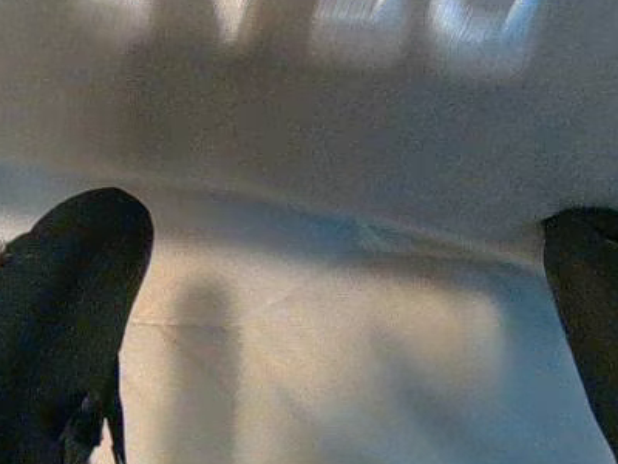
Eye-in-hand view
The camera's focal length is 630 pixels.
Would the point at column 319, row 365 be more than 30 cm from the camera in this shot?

No

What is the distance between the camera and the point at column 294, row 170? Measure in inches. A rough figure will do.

Roughly 4 in

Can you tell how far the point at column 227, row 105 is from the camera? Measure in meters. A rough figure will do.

Roughly 0.09 m

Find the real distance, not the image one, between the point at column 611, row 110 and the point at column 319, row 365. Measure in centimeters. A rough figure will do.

Roughly 9 cm

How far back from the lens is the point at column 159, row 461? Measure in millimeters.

Roughly 154 mm

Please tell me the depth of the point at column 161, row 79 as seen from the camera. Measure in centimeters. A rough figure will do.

Roughly 9 cm

